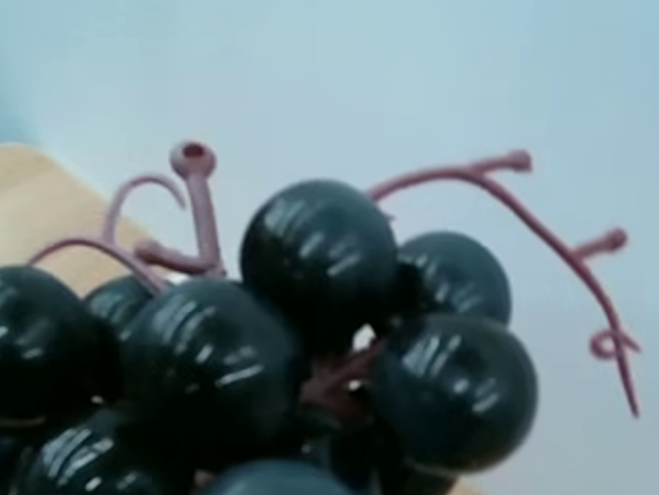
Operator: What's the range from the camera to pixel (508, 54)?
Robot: 334 millimeters
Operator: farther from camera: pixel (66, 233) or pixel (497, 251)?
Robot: Pixel (66, 233)
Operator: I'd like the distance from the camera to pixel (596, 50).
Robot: 306 millimeters
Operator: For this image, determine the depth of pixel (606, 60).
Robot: 305 millimeters
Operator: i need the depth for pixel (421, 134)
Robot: 387 millimeters
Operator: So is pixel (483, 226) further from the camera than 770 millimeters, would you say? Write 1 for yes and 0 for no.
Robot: 0
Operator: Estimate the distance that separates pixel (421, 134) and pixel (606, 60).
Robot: 102 millimeters
